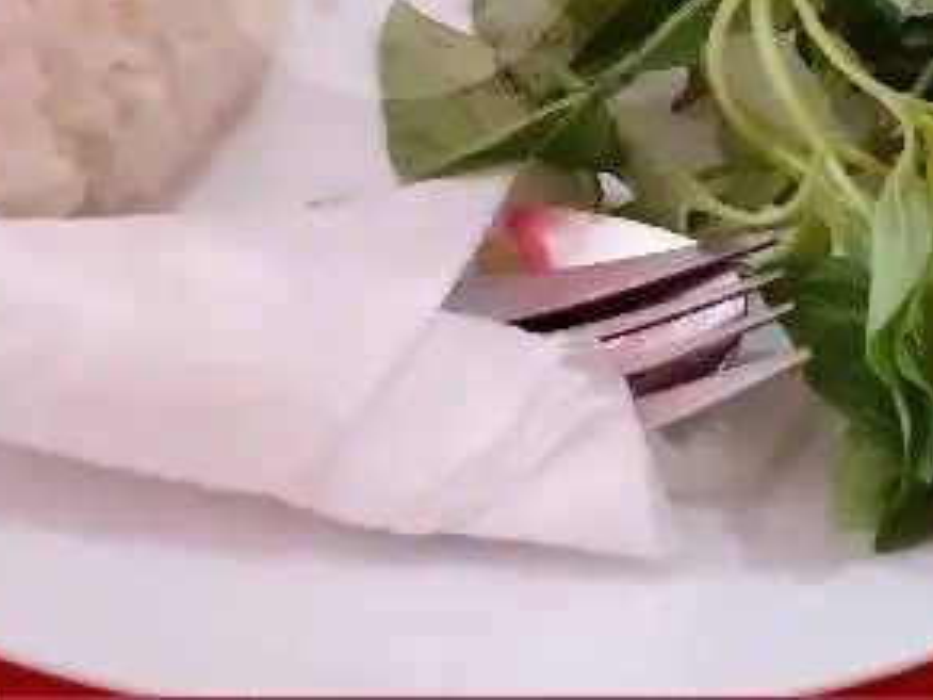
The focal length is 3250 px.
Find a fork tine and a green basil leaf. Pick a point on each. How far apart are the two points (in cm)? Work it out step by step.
Fork tine: pixel (599, 286), depth ≈ 38.7 cm
Green basil leaf: pixel (461, 103), depth ≈ 40.8 cm
Offset in the image plane ≈ 2.6 cm
Depth offset = 40.8 - 38.7 = 2.1 cm
Distance = √(offset in the image plane² + depth offset²) = √(2.6² + 2.1²) = 3.3 cm
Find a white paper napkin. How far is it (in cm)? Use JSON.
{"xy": [292, 365], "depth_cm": 37.3}
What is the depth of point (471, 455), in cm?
37.2
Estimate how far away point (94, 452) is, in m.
0.373
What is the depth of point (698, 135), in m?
0.416
